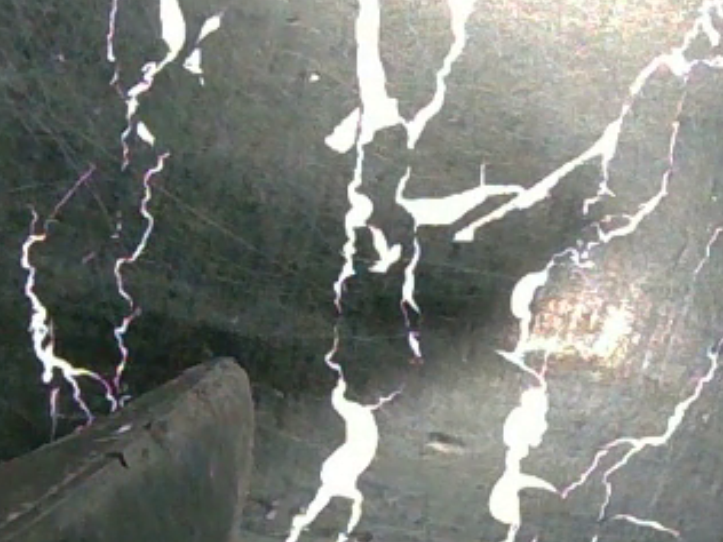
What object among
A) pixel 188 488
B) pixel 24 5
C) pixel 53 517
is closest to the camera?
pixel 53 517

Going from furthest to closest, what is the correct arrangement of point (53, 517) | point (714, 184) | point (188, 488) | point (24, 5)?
point (714, 184)
point (24, 5)
point (188, 488)
point (53, 517)

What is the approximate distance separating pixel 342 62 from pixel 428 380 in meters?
0.060

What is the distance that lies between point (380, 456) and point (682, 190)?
0.076 metres

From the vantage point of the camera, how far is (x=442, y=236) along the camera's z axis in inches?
7.01

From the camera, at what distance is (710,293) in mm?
188

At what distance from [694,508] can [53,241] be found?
135 mm

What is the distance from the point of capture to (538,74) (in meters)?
0.172

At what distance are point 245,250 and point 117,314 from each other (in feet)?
0.077

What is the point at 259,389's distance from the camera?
181 millimetres

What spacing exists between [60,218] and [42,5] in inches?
1.30

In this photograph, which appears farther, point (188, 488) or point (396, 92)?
point (396, 92)

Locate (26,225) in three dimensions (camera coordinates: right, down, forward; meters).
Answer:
(-0.052, -0.007, 0.168)

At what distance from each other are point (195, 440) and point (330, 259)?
5.3 centimetres

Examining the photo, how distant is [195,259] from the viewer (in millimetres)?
173

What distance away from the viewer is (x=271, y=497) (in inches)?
7.35

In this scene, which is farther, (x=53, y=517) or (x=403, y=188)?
(x=403, y=188)

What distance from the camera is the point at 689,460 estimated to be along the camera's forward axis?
0.650 ft

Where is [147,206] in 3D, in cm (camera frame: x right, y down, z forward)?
(-3.4, -1.0, 17.0)

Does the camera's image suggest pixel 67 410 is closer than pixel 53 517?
No

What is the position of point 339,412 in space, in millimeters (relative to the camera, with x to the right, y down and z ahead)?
(-3, 26, 184)

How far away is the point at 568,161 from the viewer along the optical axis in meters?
0.177

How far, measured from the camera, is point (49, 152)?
166 millimetres
